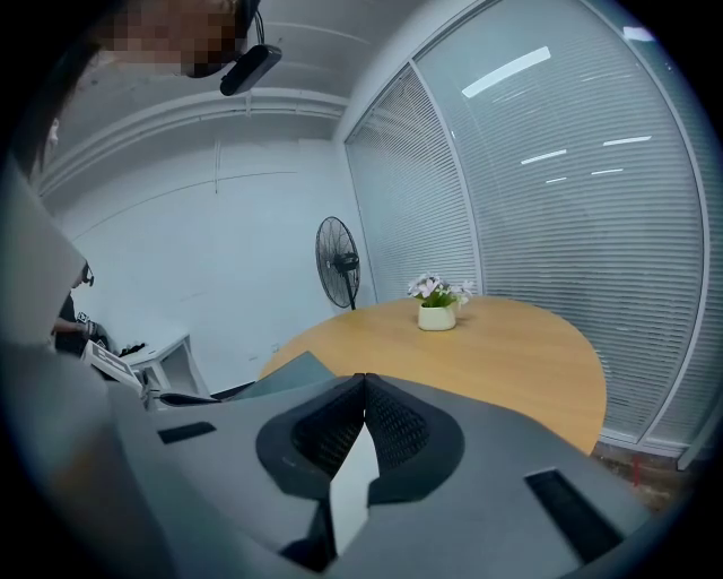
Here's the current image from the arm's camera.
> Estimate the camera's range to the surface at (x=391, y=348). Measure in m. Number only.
0.471
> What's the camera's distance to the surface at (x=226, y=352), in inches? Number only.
51.5
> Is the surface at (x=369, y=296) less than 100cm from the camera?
no
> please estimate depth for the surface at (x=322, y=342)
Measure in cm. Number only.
60.3
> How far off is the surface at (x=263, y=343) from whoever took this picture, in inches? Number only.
58.3
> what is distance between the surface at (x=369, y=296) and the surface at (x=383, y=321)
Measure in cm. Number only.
110.3
